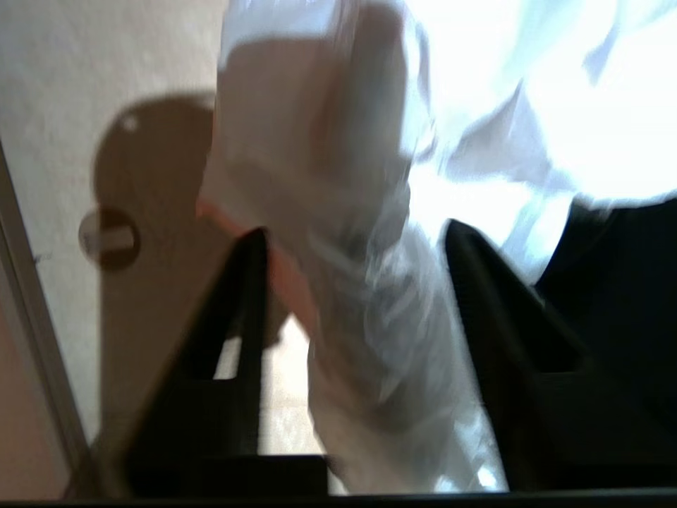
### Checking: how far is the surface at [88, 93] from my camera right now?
39.9 centimeters

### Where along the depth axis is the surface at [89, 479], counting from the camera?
47.4 centimeters

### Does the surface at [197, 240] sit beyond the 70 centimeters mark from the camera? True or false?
false

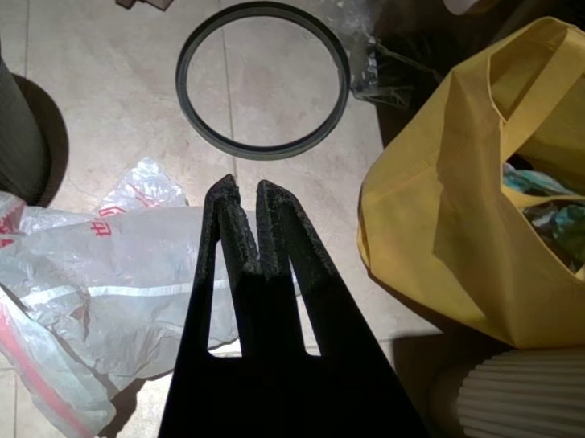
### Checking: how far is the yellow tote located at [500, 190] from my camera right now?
41.8 centimeters

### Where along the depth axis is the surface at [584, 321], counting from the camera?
45.0 centimeters

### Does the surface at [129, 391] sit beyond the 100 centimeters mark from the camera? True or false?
false

